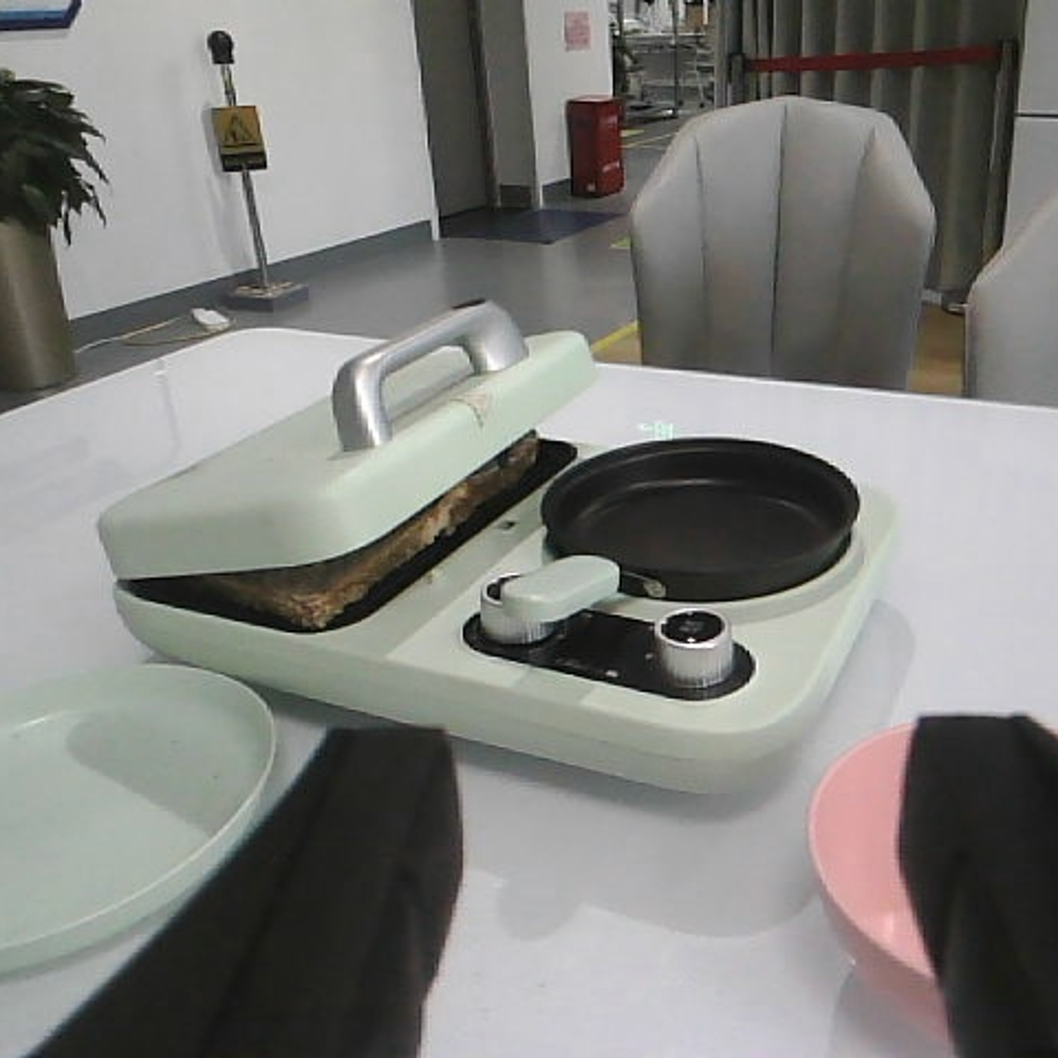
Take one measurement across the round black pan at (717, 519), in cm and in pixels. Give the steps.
Physical size ≈ 15.5 cm
Edges: (545, 520), (851, 520)
Apparent size = 851 - 545 = 306 px
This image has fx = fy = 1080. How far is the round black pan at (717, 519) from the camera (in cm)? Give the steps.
Depth = focal length * physical size / apparent size = 1080 * 15.5 / 306 = 54.7 cm
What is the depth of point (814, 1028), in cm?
36.2
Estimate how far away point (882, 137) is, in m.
1.74
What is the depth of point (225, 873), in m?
0.08
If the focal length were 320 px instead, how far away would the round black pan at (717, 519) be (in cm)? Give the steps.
Depth = focal length * physical size / apparent size = 320 * 15.5 / 306 = 16.2 cm
